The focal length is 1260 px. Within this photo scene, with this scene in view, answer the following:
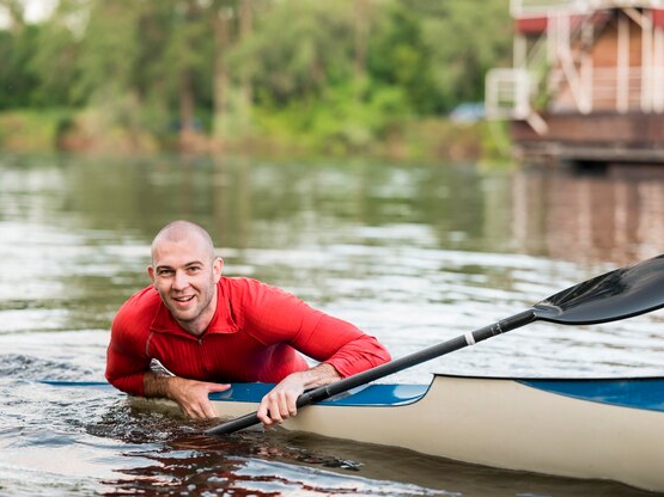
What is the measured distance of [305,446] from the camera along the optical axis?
6.42 m

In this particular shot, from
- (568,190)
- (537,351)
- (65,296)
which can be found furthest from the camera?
(568,190)

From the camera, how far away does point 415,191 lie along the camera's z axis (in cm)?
3022

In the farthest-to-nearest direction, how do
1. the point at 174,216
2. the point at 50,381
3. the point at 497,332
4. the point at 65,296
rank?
1. the point at 174,216
2. the point at 65,296
3. the point at 50,381
4. the point at 497,332

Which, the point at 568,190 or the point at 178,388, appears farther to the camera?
the point at 568,190

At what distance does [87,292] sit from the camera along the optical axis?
12.3m

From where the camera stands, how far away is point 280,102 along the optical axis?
6557 centimetres

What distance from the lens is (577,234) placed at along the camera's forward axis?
18.4m

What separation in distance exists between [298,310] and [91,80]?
58.5 meters

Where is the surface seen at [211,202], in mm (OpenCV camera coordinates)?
(-2448, -933, 25472)

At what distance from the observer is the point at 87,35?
6414 cm

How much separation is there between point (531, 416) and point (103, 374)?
12.4 ft

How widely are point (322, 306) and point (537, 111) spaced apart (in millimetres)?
27924

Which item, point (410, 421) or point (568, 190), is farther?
point (568, 190)

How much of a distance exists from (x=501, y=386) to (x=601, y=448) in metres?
0.52

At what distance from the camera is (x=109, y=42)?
6255 cm

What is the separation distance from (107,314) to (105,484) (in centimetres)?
515

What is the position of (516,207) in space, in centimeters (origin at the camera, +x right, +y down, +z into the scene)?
(358, -80, 2442)

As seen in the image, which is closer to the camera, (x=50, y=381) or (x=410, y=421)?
(x=410, y=421)

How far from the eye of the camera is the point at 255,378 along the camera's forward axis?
6.81 m

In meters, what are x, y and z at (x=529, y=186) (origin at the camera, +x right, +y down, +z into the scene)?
(5.00, -1.56, 31.84)

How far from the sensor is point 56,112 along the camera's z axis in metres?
67.1

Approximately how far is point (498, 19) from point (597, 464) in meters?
52.8
